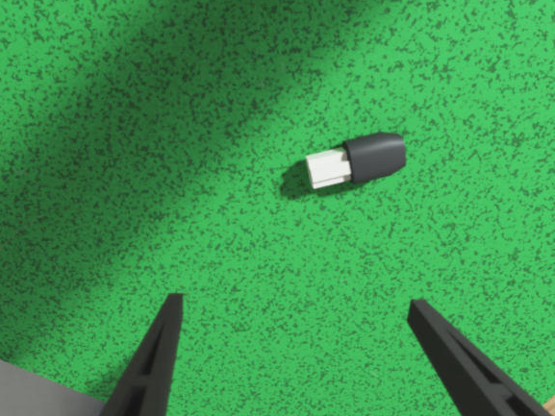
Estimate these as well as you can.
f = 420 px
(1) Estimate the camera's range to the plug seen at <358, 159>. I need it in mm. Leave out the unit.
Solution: 159
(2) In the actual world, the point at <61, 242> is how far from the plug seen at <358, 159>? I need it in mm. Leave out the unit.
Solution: 130
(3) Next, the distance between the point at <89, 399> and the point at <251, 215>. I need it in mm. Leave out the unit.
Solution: 1309
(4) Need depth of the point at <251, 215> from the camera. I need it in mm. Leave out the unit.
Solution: 178
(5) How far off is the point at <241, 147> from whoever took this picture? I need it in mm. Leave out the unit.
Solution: 166
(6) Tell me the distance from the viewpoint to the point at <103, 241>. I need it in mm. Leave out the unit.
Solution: 175
